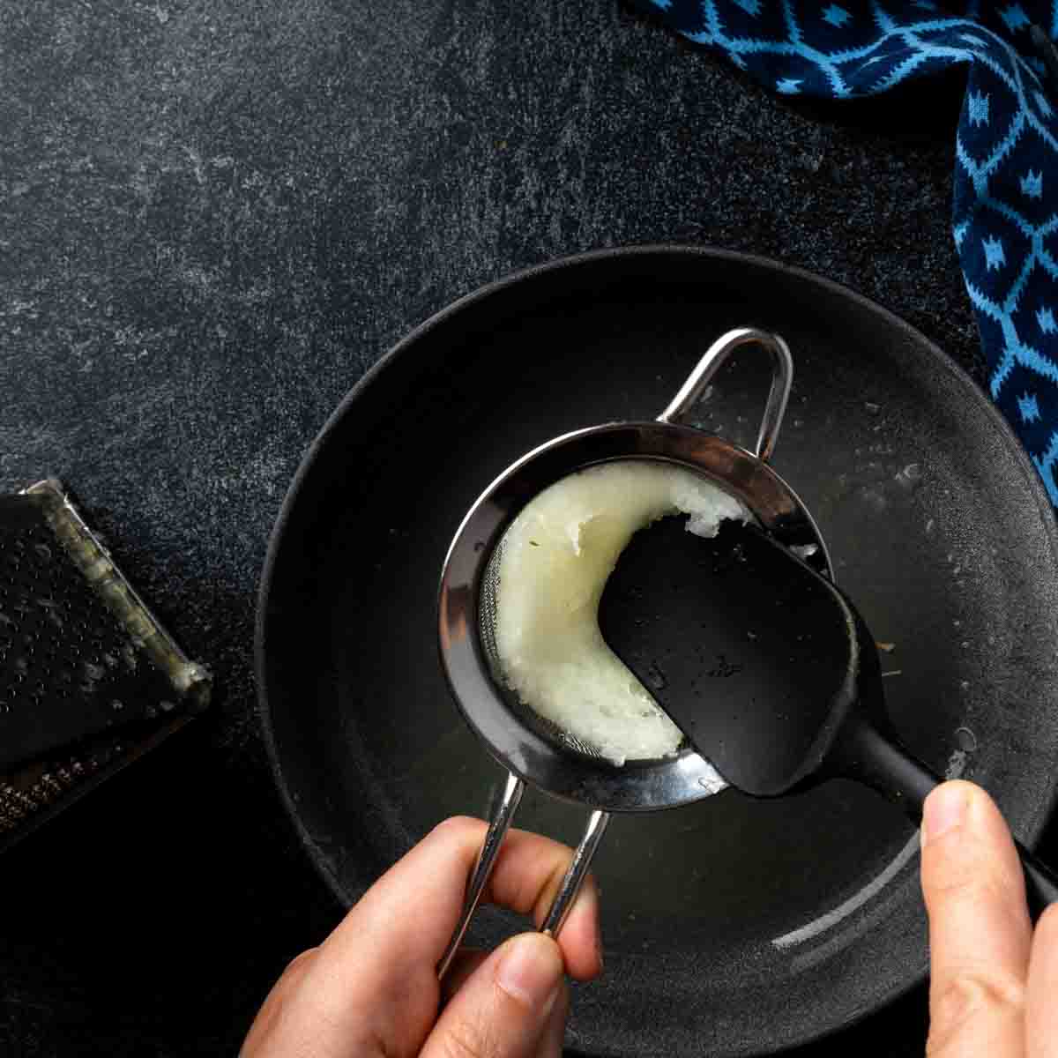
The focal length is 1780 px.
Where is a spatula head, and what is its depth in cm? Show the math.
Position in the image: (739, 649)
Edge pixels: (630, 543), (831, 741)
Apparent size = sqrt((831 - 630)**2 + (741 - 543)**2) = 282 px
Actual size ~ 6.5 cm
Depth = focal length * actual size / apparent size = 1780 * 6.5 / 282 = 41.0 cm
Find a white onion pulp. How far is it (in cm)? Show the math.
Position in the image: (571, 596)
Edge pixels: (567, 731), (615, 462)
Apparent size = sqrt((615 - 567)**2 + (731 - 462)**2) = 273 px
Actual size ~ 6.5 cm
Depth = focal length * actual size / apparent size = 1780 * 6.5 / 273 = 42.4 cm
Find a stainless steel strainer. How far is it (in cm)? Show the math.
Position in the image: (480, 587)
Edge pixels: (438, 968), (729, 333)
Apparent size = sqrt((729 - 438)**2 + (968 - 333)**2) = 699 px
Actual size ~ 16.6 cm
Depth = focal length * actual size / apparent size = 1780 * 16.6 / 699 = 42.3 cm
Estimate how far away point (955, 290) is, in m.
0.462
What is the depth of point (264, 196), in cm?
46.8
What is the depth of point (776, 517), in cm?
42.2
